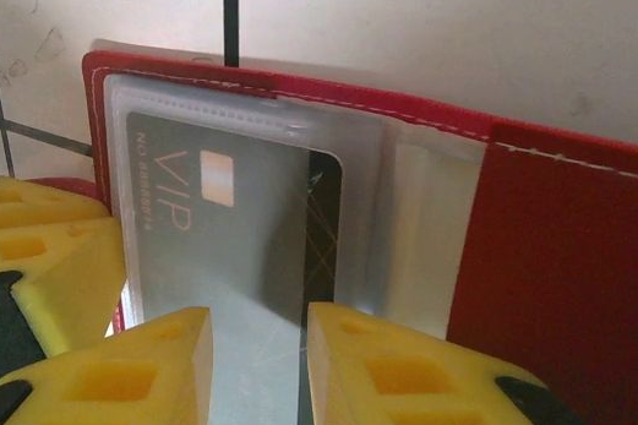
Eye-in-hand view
Rotating the image by a full turn, which half holds the card holder located at [554, 245], left or right?
right

If I add a logo on one half, which half makes it overlap the part of the card holder located at [554, 245], left or right?
right

